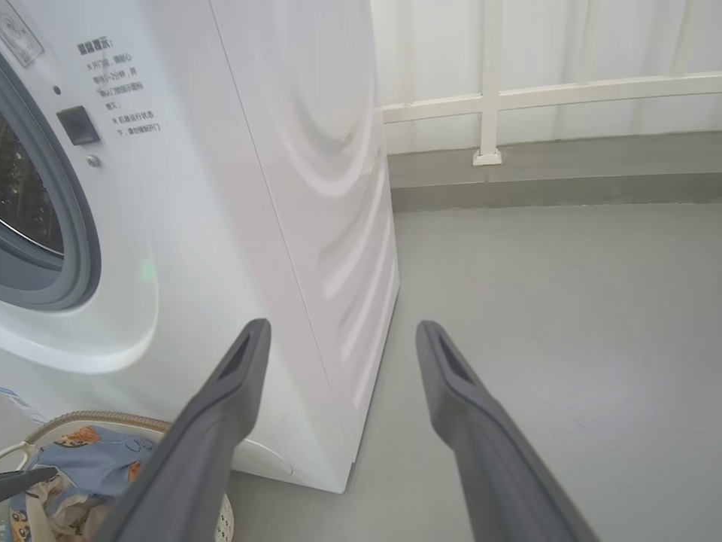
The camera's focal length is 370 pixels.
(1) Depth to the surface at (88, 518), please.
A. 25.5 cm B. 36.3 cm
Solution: B. 36.3 cm
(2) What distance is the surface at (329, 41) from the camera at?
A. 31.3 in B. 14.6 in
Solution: B. 14.6 in
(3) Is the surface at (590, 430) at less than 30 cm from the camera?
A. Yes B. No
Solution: B. No
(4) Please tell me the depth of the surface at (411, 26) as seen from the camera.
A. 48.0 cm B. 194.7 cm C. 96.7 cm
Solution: C. 96.7 cm
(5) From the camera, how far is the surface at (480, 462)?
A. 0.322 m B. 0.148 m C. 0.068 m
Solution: C. 0.068 m
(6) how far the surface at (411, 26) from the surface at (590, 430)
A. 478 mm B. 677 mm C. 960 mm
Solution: C. 960 mm
